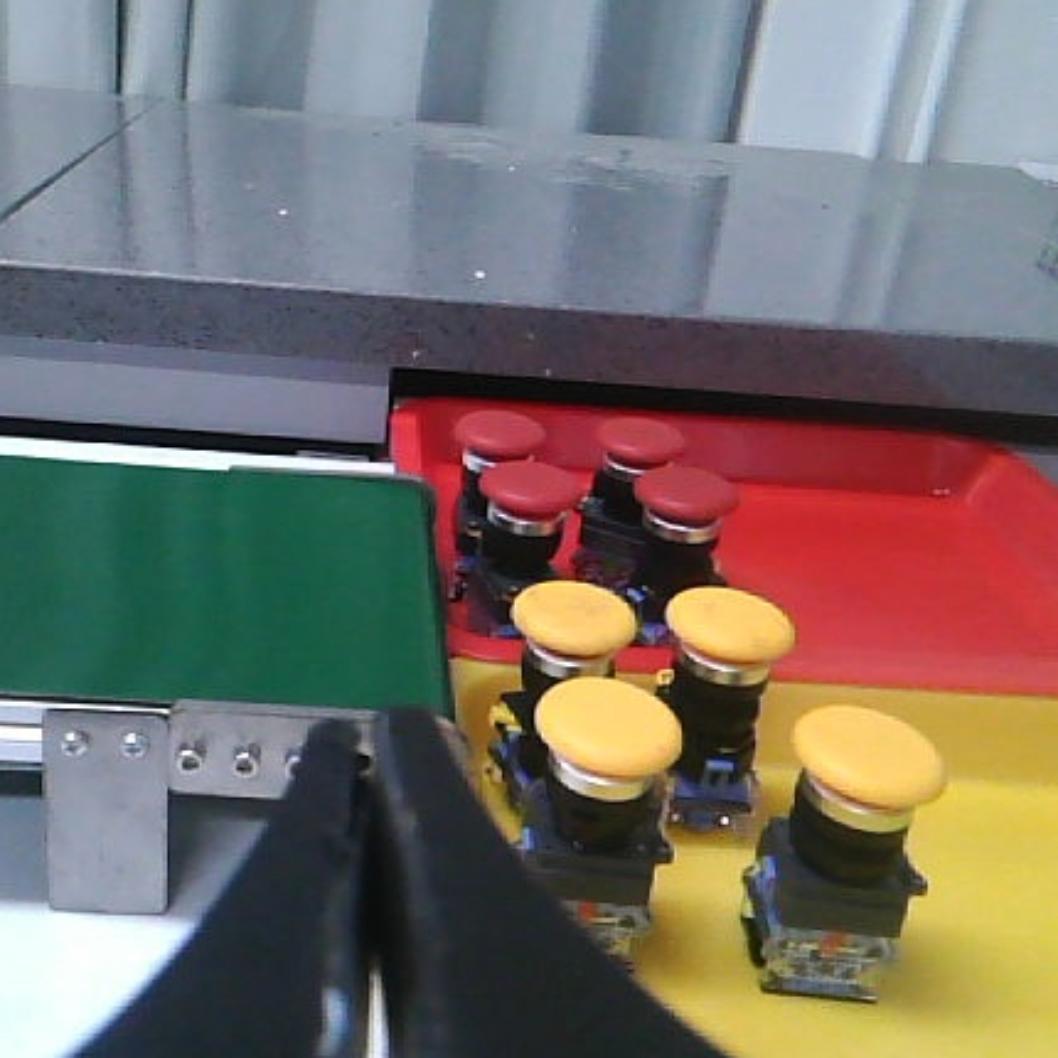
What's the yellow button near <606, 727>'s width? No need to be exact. My estimate is 4cm.
